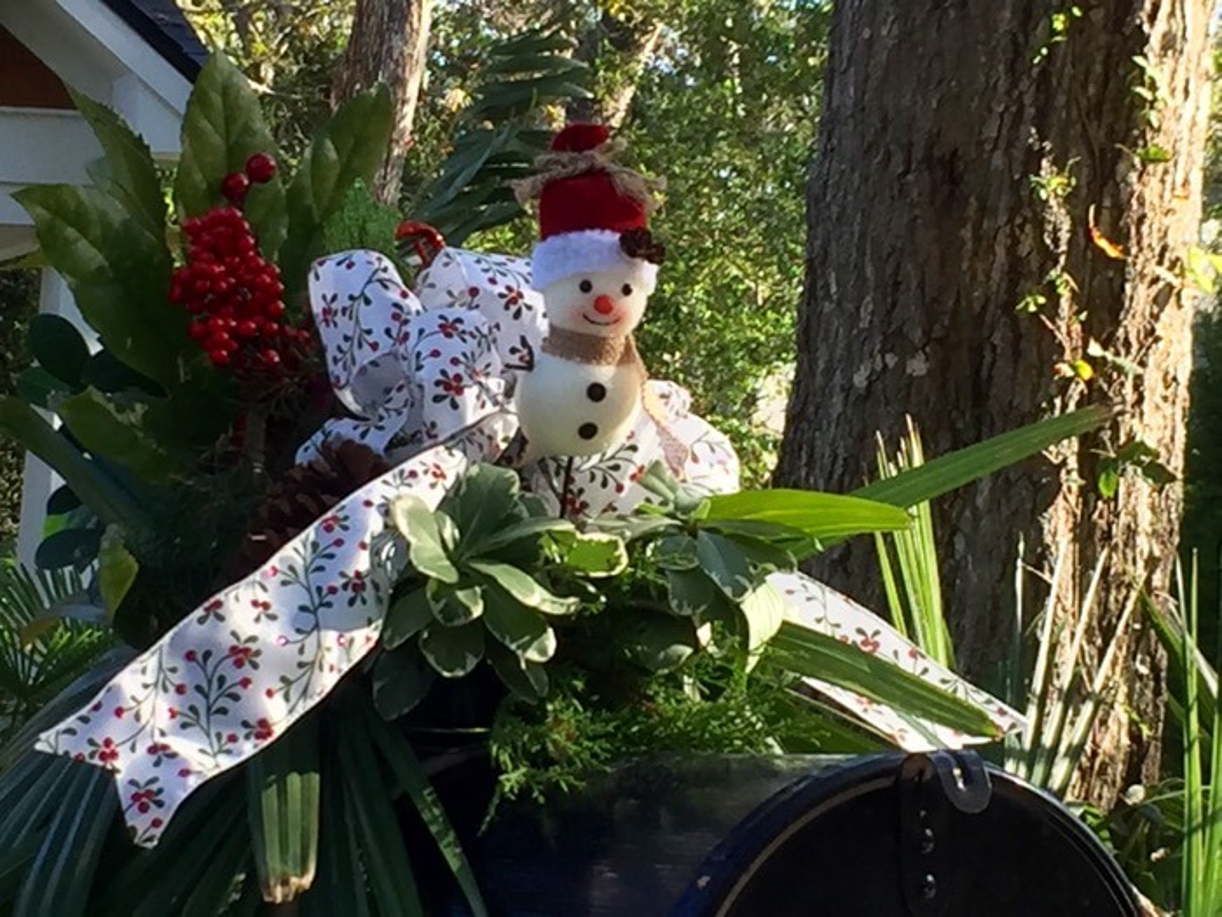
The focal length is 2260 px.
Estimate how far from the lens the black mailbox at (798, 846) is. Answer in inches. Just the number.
43.1
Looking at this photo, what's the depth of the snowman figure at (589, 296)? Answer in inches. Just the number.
45.9
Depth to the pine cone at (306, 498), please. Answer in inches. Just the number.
46.1
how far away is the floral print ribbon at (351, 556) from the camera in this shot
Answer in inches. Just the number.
44.0
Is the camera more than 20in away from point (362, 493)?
Yes.
